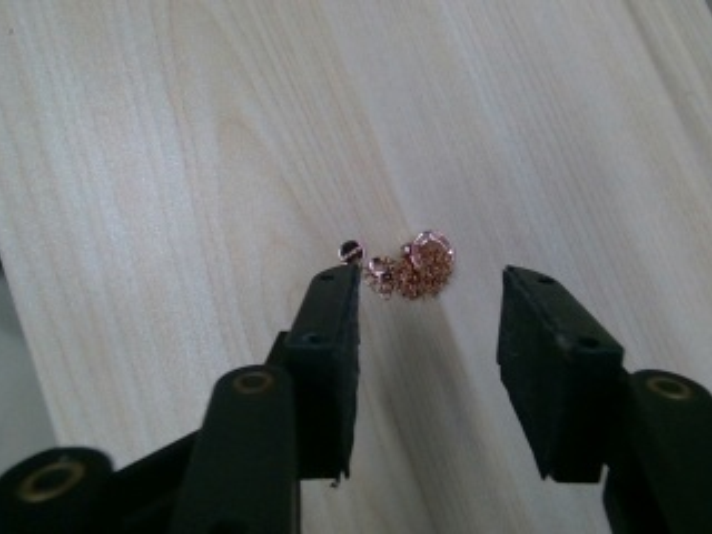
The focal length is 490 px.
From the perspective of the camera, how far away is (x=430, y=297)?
0.132m

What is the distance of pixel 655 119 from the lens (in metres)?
0.137

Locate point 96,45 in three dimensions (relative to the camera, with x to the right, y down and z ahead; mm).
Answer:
(-74, -63, 142)

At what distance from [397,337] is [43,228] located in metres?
0.100

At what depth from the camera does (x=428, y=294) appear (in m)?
0.132

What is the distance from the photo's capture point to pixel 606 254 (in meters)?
0.132

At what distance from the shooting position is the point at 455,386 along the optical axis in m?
0.129

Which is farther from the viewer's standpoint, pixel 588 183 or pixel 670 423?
pixel 588 183

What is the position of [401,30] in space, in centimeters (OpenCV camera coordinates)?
(1.4, -7.0, 14.2)

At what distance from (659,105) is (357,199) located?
9.4 centimetres

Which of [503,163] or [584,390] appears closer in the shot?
[584,390]

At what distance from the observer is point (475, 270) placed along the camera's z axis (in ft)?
0.435

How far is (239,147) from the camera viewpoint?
0.138 meters

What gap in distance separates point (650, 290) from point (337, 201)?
9.2cm

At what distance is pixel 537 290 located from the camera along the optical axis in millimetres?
86

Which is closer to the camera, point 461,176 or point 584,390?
point 584,390

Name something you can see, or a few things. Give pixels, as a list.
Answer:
- gold chain (414, 268)

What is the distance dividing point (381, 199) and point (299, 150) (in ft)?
0.089
